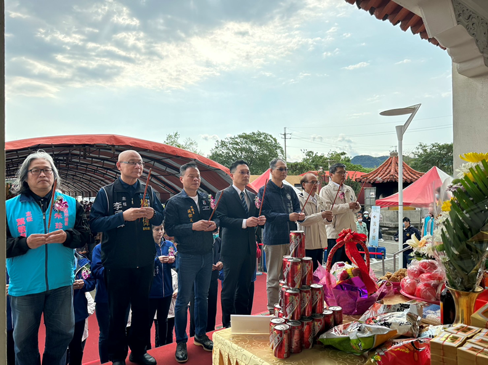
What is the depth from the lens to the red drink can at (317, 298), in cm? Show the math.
Edge pixels: (316, 283), (318, 313)
Physical span across the view ≈ 11.9 cm
Span in pixels = √((318 - 316)² + (313 - 283)²) = 30 px
Focal length ≈ 330 px
Depth = focal length × physical span / span in pixels = 330 × 11.9 / 30 = 130.9 cm
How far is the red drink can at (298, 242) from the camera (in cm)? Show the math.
Edge pixels: (297, 230), (297, 257)
Physical span across the view ≈ 11.3 cm
Span in pixels = 257 - 230 = 27 px
Depth = focal length × physical span / span in pixels = 330 × 11.3 / 27 = 138.1 cm
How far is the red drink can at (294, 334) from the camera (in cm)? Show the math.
Edge pixels: (293, 320), (297, 353)
Physical span across the view ≈ 11.8 cm
Span in pixels = √((297 - 293)² + (353 - 320)²) = 33 px
Depth = focal length × physical span / span in pixels = 330 × 11.8 / 33 = 118.0 cm
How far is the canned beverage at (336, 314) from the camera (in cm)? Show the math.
Edge pixels: (334, 305), (340, 324)
Physical span across the view ≈ 8.2 cm
Span in pixels = √((340 - 334)² + (324 - 305)²) = 20 px
Depth = focal length × physical span / span in pixels = 330 × 8.2 / 20 = 135.3 cm
